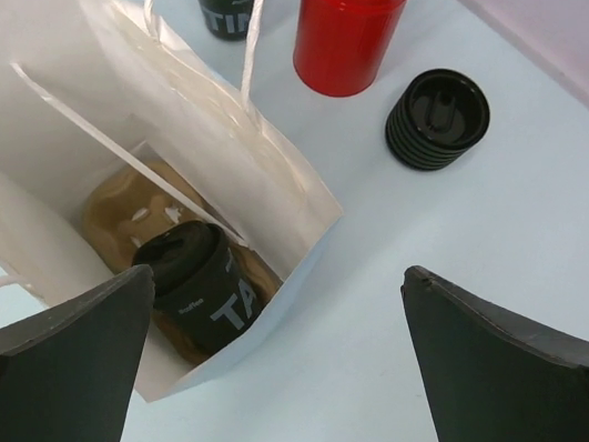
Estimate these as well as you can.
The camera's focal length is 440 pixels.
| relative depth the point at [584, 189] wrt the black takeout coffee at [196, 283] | 18.2 centimetres. |
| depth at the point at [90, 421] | 9.9 centimetres. |
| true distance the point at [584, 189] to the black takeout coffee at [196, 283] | 45.4 centimetres. |
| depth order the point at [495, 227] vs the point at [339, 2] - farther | The point at [495, 227]. |
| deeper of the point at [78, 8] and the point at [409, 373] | The point at [409, 373]. |
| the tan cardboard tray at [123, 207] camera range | 43.2 centimetres. |
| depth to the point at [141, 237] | 44.0 centimetres. |
